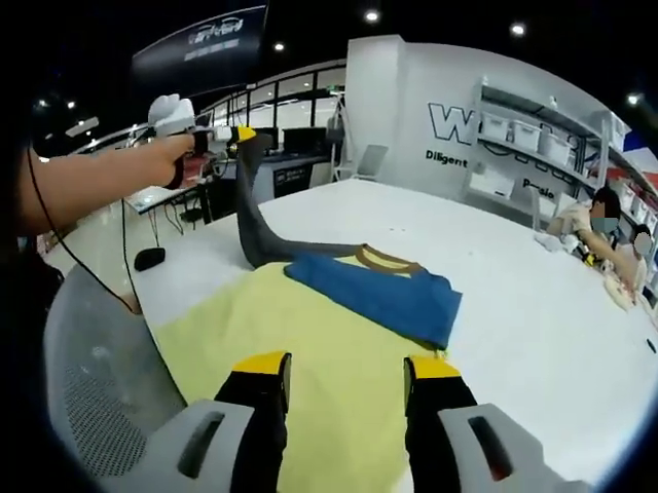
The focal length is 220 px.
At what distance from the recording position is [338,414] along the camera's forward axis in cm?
18.1

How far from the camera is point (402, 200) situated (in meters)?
0.865

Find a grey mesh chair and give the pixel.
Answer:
[93,401]

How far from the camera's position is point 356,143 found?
2450 mm

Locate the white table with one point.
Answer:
[545, 318]

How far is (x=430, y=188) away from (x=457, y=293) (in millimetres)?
2506

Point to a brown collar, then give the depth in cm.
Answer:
(389,262), 43.0 cm

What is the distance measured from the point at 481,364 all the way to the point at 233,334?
0.345 m

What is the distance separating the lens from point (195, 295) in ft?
1.048

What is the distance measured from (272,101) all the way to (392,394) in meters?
5.048

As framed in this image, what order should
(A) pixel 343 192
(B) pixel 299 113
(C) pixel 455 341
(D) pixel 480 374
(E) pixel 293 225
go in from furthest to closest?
(B) pixel 299 113 → (A) pixel 343 192 → (E) pixel 293 225 → (C) pixel 455 341 → (D) pixel 480 374

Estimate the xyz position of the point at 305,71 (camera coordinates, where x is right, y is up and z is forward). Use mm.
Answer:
(-637, 3433, 2881)

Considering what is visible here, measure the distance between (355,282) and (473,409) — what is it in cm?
32.0

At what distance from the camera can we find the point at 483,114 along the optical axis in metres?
1.366

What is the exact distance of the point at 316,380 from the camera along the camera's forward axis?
0.217 m

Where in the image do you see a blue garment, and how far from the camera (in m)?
(386, 293), 0.346 m

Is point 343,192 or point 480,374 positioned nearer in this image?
point 480,374

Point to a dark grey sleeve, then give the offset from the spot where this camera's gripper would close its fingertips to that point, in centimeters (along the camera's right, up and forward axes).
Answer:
(250,221), offset (-18.3, 12.3, 25.7)

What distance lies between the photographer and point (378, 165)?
82.52 inches

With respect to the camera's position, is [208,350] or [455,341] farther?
[455,341]

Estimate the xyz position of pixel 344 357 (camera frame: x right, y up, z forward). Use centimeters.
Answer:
(0.6, -12.4, 24.6)

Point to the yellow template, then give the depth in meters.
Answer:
(298,349), 0.252 meters

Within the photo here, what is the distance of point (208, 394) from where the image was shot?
175 millimetres
